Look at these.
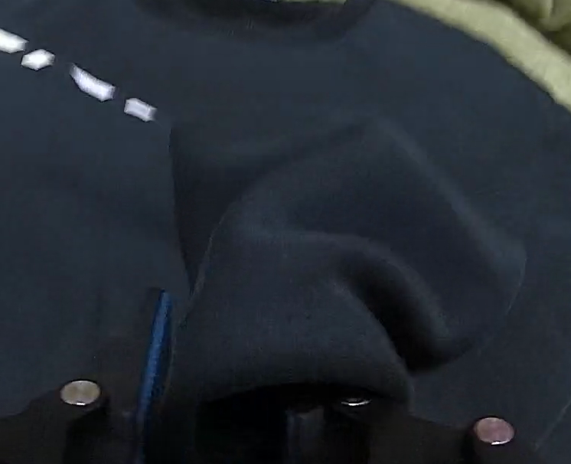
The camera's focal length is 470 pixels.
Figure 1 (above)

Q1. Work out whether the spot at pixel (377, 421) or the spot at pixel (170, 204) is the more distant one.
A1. spot at pixel (170, 204)

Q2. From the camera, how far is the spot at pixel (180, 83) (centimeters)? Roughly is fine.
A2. 22

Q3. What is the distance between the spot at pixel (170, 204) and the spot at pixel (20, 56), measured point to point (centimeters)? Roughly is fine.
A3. 12

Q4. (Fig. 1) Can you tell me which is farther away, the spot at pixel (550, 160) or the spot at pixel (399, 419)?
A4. spot at pixel (550, 160)

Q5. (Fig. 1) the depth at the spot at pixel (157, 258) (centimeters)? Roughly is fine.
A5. 16

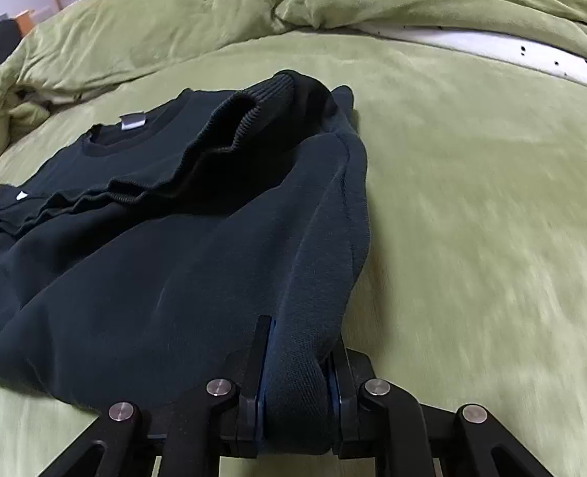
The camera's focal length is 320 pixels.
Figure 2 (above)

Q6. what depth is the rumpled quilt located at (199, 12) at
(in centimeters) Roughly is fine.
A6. 50

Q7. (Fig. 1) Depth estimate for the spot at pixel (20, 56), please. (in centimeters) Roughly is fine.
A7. 20

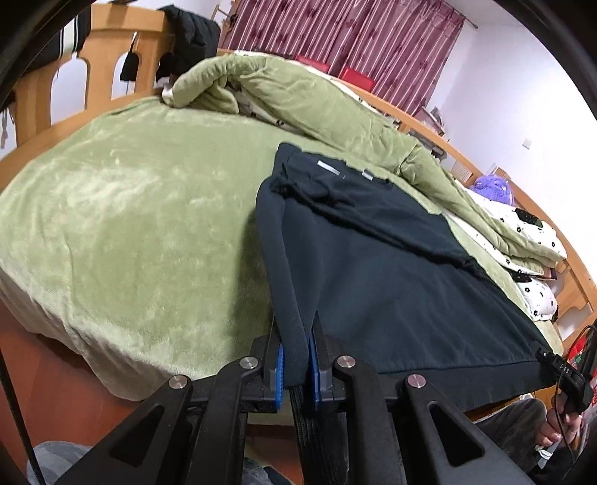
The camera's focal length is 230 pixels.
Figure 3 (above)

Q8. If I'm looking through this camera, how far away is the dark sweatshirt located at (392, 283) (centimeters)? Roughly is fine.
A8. 29

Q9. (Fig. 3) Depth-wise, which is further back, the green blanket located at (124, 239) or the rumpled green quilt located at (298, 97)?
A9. rumpled green quilt

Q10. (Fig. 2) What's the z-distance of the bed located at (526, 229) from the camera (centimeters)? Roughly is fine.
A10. 16

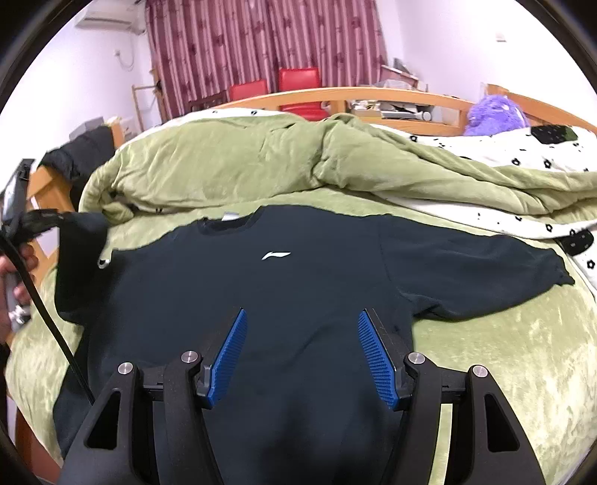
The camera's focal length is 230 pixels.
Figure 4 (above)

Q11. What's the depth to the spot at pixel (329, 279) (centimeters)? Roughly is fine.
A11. 33

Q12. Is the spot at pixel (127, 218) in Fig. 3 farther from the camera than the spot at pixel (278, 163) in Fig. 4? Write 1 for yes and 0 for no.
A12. 0

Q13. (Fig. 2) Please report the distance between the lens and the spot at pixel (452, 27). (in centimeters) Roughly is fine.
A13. 34

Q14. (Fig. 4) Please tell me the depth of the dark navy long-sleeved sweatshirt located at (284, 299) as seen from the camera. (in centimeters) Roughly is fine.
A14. 31

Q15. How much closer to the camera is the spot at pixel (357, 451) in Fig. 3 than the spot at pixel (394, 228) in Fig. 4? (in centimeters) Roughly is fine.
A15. 35

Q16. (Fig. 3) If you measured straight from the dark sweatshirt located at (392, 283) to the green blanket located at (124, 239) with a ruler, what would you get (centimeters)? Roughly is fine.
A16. 33

